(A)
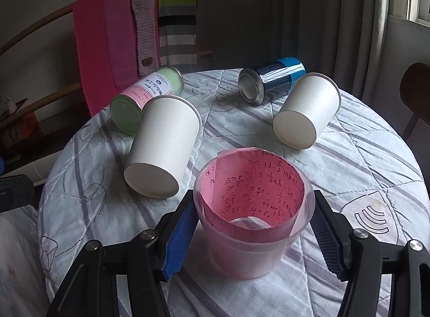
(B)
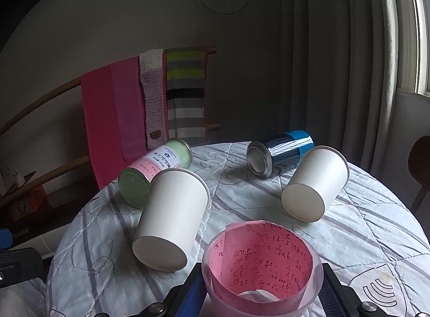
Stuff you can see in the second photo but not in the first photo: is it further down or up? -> up
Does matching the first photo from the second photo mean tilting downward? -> yes
